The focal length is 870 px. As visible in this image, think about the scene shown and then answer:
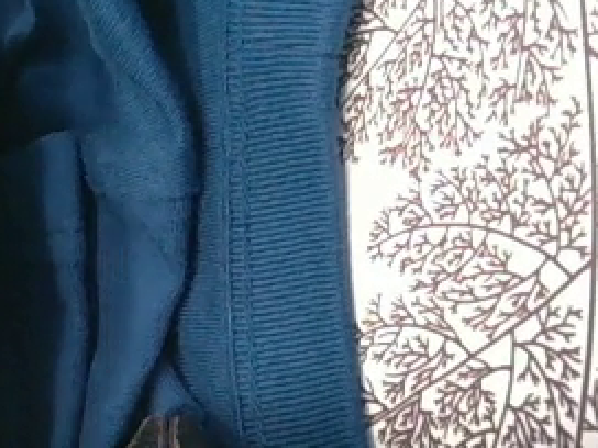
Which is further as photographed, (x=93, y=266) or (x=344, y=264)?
(x=93, y=266)

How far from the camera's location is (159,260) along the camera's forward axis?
149 mm

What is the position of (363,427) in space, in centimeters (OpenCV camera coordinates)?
(0.9, 2.8, 11.9)

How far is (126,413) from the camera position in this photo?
0.494 ft

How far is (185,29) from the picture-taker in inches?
5.77

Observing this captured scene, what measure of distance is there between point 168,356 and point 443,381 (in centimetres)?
5.6

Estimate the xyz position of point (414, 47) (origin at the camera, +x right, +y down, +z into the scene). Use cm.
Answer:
(1.4, -2.2, 11.8)

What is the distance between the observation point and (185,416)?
14.1cm

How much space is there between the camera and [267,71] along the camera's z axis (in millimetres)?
132

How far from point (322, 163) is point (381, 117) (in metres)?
0.011

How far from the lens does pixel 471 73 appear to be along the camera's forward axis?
11.0 centimetres

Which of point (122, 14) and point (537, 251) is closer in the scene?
point (537, 251)

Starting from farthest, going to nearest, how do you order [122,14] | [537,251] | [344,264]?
[122,14] > [344,264] > [537,251]

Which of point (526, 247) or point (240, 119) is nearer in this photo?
point (526, 247)

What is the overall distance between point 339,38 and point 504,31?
2.6cm

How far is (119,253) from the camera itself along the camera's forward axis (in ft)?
0.518

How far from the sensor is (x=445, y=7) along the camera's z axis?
11.4 cm

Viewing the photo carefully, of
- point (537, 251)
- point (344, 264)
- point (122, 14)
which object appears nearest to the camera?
point (537, 251)

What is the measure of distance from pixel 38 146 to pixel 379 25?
7.5 centimetres

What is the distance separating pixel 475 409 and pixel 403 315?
0.016 m

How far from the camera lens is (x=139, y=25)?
0.146 metres

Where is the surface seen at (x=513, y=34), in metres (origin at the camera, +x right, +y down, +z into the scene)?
(0.024, -0.021, 0.106)

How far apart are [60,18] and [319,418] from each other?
3.57 inches
